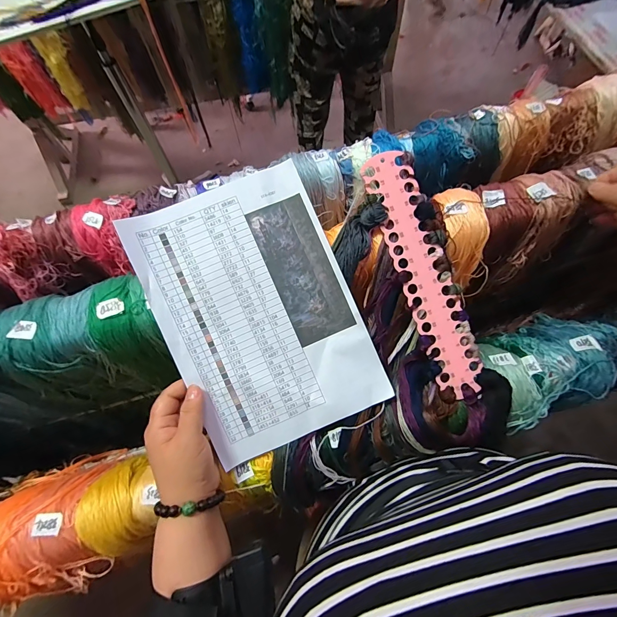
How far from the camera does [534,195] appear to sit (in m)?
0.405

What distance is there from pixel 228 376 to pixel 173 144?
75.64 inches

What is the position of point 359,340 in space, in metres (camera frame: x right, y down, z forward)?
(0.059, 0.036, 0.369)

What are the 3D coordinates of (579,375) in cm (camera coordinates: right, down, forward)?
(32.9, 8.1, 39.2)

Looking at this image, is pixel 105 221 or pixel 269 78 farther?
pixel 269 78

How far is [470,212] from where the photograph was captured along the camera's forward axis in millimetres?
387

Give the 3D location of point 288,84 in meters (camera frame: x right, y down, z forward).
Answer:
(-0.094, -1.054, 1.520)

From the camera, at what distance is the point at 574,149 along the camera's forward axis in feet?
1.874

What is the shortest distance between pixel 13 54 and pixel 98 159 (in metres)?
0.785

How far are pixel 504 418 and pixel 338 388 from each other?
0.672 ft

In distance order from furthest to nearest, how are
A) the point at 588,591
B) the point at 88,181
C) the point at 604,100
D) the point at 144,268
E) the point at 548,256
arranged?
the point at 88,181, the point at 604,100, the point at 548,256, the point at 144,268, the point at 588,591

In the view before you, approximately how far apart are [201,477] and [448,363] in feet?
0.962

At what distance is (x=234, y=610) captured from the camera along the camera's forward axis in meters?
0.288

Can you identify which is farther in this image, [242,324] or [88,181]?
[88,181]

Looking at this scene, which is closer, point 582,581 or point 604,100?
point 582,581

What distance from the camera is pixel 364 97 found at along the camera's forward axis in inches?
52.30

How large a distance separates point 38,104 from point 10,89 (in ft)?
0.314

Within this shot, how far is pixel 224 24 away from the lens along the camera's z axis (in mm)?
1270

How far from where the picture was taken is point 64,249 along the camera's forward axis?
47.3 centimetres

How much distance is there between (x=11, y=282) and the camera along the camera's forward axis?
1.548 ft

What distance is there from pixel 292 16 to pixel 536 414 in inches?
54.22

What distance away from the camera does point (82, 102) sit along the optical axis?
1423 millimetres

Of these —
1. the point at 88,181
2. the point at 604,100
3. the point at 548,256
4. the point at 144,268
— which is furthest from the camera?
the point at 88,181
